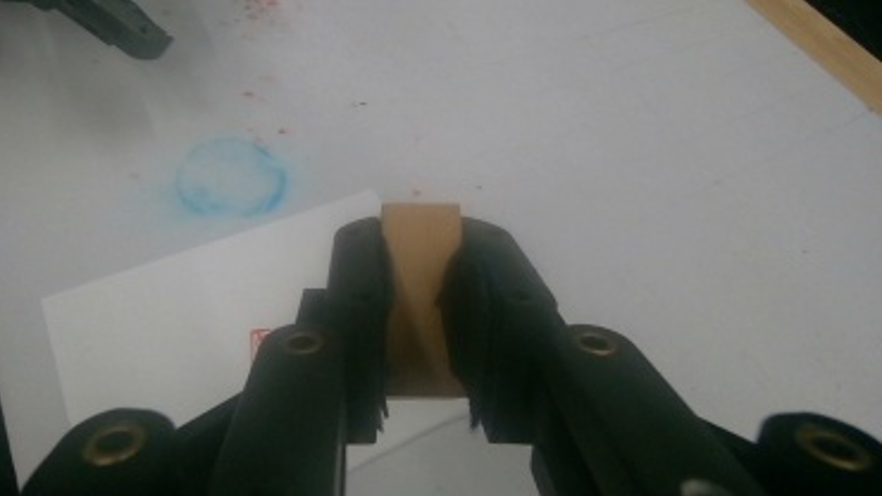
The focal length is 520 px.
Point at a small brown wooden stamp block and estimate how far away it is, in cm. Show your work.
Pixel: (418, 275)
Edge pixels: (421, 203), (424, 396)
Apparent span = √((424 − 421)² + (396 − 203)²) = 193 px
Physical span ≈ 3.5 cm
Distance from the camera = focal length × physical span / apparent span = 520 × 3.5 / 193 = 9.4 cm
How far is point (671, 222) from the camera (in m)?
0.260
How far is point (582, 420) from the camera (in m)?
0.061
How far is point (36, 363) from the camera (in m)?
0.185
